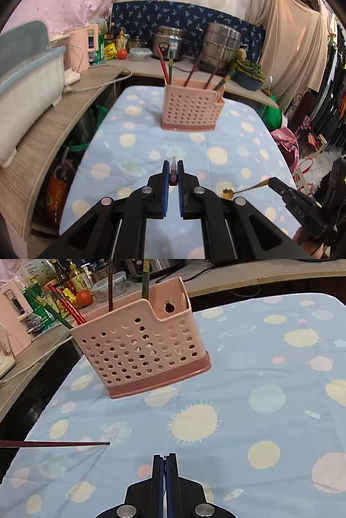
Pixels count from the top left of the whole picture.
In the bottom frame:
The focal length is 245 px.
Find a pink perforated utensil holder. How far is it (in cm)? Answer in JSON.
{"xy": [147, 347], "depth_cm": 35.7}
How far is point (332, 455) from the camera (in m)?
0.201
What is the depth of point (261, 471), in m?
0.228
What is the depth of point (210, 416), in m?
0.309
